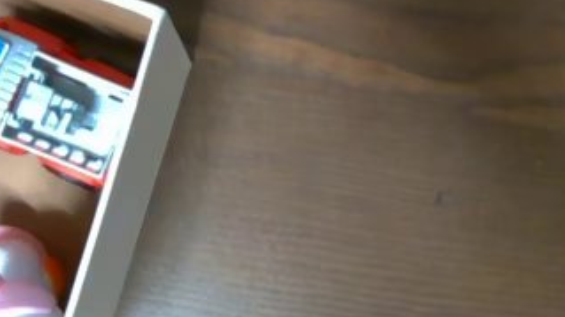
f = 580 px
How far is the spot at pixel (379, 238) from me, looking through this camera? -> Roughly 12.7 inches.
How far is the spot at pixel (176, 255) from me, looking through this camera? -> Roughly 12.4 inches.
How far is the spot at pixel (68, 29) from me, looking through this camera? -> Roughly 12.1 inches.
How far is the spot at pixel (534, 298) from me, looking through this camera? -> Roughly 12.8 inches.
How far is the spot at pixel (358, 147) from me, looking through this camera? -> Roughly 12.7 inches.
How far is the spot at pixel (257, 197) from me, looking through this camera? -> Roughly 12.6 inches.
